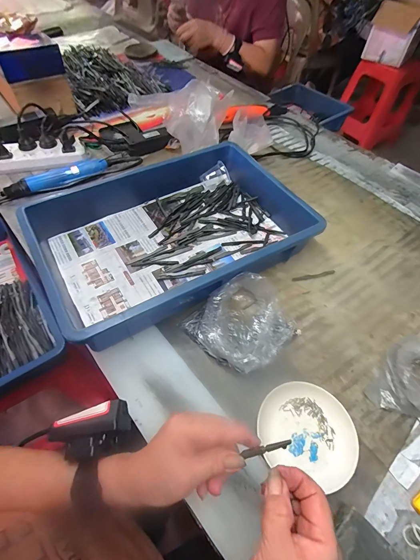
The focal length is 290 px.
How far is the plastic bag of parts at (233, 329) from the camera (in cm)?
42.6
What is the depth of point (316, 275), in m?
0.51
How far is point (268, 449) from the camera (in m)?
0.25
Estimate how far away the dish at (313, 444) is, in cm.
36.0
